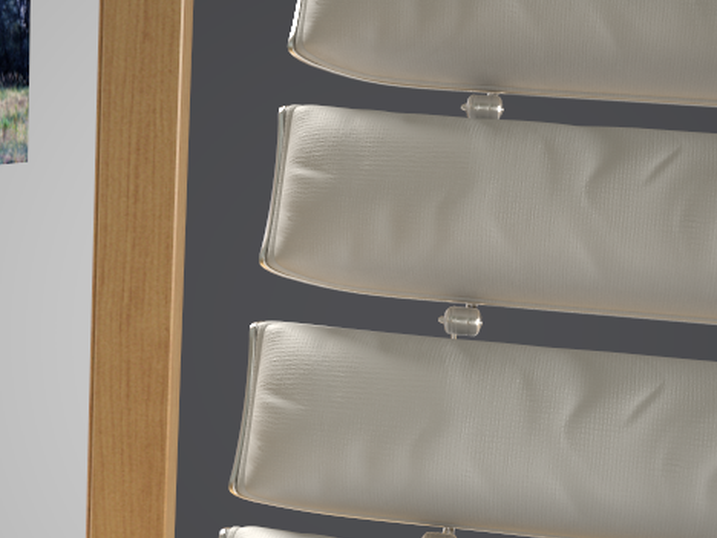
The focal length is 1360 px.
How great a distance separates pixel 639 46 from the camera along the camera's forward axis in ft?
3.06

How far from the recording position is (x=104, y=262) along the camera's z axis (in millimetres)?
1400

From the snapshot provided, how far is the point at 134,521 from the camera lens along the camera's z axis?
144 centimetres

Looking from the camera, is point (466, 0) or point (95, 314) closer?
point (466, 0)

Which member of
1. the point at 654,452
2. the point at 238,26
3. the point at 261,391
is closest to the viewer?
the point at 654,452

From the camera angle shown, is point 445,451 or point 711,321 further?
point 711,321

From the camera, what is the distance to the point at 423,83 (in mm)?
1008

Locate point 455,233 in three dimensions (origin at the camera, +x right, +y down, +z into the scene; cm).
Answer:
(7, -2, 91)

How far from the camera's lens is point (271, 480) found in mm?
909

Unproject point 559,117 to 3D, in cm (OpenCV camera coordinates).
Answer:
(21, -16, 139)

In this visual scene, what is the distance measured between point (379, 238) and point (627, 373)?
19cm

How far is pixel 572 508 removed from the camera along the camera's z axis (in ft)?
2.86

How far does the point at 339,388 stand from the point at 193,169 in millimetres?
561

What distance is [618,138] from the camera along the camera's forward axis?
0.92m

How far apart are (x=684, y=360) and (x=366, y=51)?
12.3 inches

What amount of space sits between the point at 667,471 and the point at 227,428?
26.8 inches

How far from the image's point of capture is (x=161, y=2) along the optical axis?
1361 millimetres

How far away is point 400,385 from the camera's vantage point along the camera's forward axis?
0.89 m

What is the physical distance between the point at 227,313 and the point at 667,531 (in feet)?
2.17

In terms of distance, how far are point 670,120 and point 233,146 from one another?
0.45 meters

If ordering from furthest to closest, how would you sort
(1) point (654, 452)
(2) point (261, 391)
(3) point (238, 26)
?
1. (3) point (238, 26)
2. (2) point (261, 391)
3. (1) point (654, 452)

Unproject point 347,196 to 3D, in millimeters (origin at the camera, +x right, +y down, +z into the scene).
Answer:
(-8, -49, 925)

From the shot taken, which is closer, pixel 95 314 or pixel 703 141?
pixel 703 141
